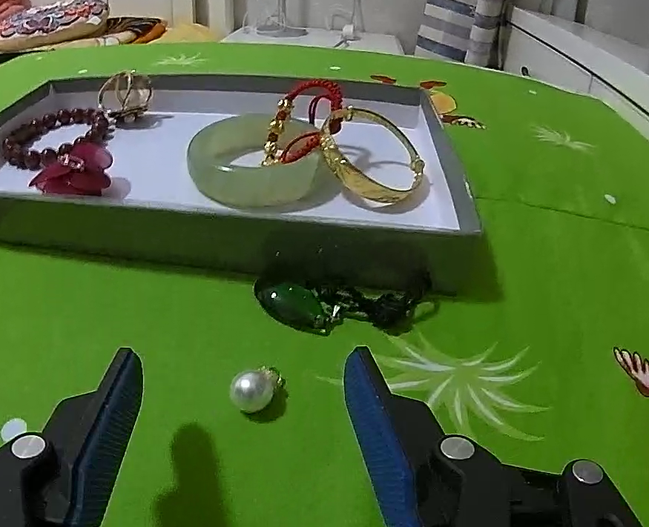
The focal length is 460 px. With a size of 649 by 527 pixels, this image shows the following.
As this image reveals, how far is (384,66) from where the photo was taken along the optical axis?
454 millimetres

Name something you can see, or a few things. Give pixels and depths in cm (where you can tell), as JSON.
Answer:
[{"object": "gold cap", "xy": [274, 376], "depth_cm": 14.4}, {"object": "yellow gold bangle", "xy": [378, 166]}, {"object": "crimson petal-shaped hair clip", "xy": [74, 175], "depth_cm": 20.3}, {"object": "dark red round-bead bracelet", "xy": [55, 136]}, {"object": "black cord", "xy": [390, 309]}, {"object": "pale green jade bangle", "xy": [255, 175]}]

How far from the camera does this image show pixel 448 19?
3.284ft

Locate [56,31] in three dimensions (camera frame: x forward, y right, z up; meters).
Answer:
(0.936, -0.678, 0.615)

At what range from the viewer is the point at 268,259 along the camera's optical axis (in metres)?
0.18

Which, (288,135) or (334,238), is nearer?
(334,238)

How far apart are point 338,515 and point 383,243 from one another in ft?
0.32

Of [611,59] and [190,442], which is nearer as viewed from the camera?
[190,442]

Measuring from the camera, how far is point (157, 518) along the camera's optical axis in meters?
0.11

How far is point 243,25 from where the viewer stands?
135.3cm

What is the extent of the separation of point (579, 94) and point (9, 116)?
598 millimetres

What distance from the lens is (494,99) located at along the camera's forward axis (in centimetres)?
40.4

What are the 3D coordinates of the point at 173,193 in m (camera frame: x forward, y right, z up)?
(0.231, -0.079, 0.037)

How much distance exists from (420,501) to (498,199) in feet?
0.72

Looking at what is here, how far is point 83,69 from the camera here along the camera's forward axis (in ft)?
1.41

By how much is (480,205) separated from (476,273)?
6.1 centimetres

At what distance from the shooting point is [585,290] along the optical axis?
19.9 cm

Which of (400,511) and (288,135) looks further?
(288,135)
